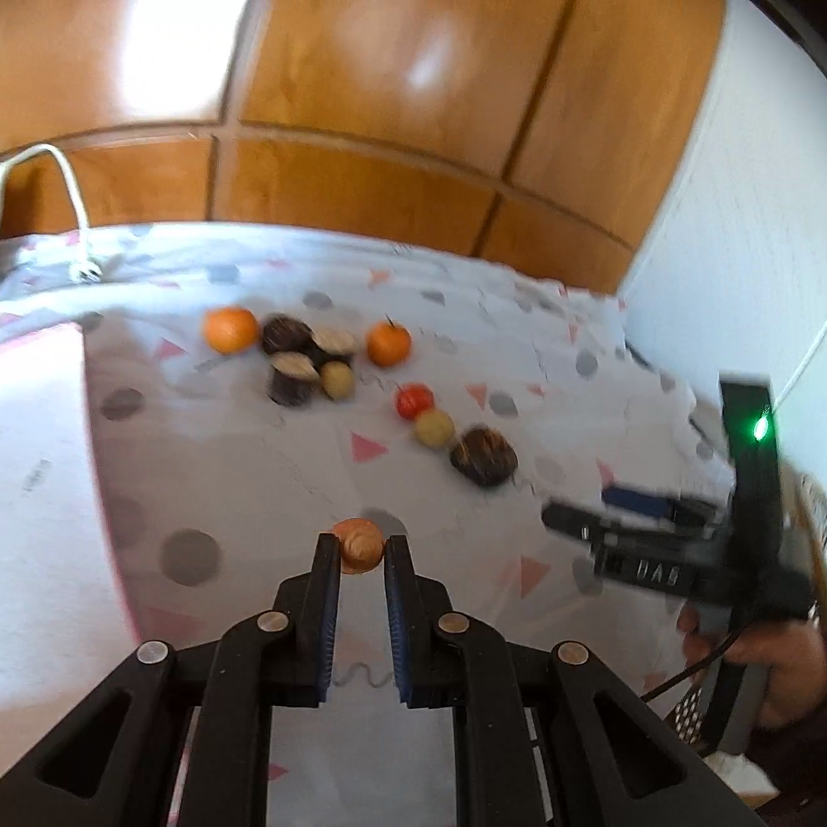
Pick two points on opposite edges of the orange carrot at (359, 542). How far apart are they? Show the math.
True size ≈ 1.8 cm
Edge pixels: (352, 518), (368, 571)
Size in the image = sqrt((368 - 352)^2 + (571 - 518)^2) = 55 px
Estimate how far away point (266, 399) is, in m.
0.263
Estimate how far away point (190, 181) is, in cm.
36.2
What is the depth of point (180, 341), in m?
0.280
